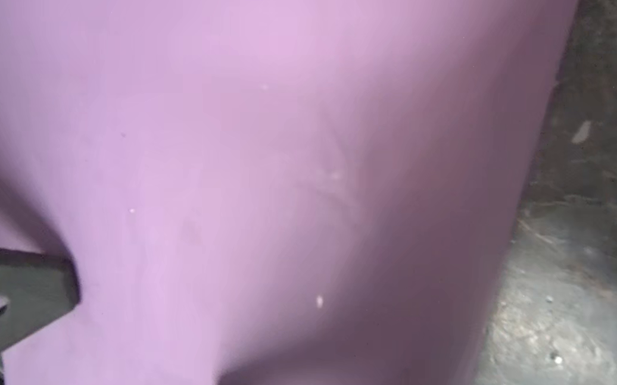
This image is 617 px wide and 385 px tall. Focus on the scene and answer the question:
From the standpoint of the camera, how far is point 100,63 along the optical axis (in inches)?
3.64

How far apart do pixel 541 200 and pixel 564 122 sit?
0.024 m

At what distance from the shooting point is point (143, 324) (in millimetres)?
112

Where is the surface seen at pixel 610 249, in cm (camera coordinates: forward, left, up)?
(10.6, -9.1, -1.6)

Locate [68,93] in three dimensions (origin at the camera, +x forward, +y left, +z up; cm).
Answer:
(10.2, 5.2, 2.1)

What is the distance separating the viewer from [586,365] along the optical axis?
4.57 inches

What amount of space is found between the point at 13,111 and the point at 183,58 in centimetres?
6.4

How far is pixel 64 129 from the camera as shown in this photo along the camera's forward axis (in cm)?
10.7

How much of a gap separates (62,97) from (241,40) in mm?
56

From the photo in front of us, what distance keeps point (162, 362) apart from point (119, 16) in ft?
0.250

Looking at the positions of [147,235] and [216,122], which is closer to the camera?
[216,122]

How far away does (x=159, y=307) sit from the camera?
10.6cm

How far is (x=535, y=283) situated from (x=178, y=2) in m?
0.123

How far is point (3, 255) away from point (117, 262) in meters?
0.032

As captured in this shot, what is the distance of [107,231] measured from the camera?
109 mm

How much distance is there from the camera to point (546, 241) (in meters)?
0.117

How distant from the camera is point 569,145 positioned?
10.8 centimetres

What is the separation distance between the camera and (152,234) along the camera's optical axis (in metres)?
0.099

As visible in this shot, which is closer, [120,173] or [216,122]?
[216,122]

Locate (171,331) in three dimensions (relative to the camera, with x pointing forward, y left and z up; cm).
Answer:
(10.6, 3.1, -3.1)

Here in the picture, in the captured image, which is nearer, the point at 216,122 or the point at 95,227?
the point at 216,122
